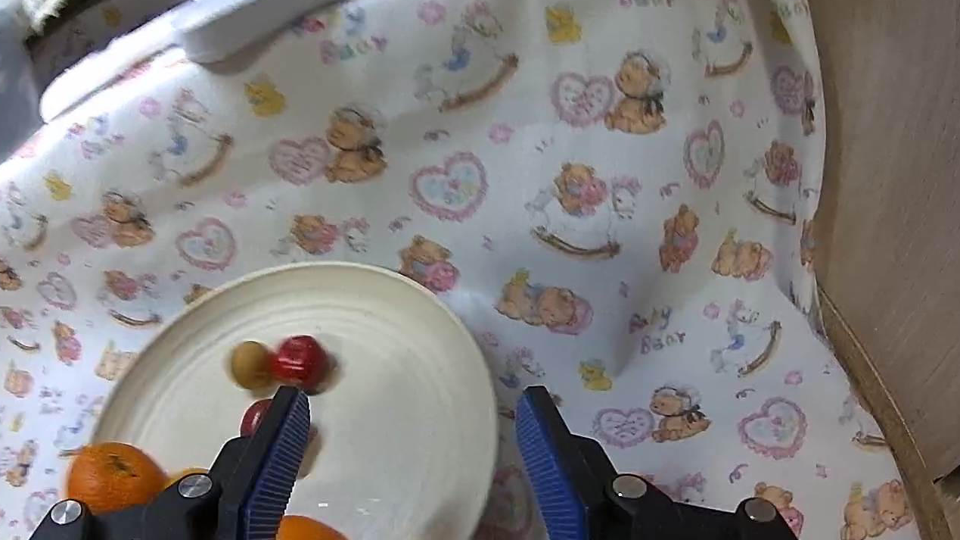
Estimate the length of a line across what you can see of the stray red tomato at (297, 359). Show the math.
Actual size ≈ 2.5 cm
Opposite edges: (276, 349), (327, 374)
Size in the image = √((327 - 276)² + (374 - 349)²) = 57 px
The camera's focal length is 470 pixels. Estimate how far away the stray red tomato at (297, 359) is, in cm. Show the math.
Distance = focal length × actual size / size in the image = 470 × 2.5 / 57 = 20.6 cm
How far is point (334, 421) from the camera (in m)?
0.19
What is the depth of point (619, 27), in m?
0.17
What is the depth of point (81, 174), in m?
0.19
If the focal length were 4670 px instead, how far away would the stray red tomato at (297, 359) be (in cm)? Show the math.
Distance = focal length × actual size / size in the image = 4670 × 2.5 / 57 = 204.8 cm
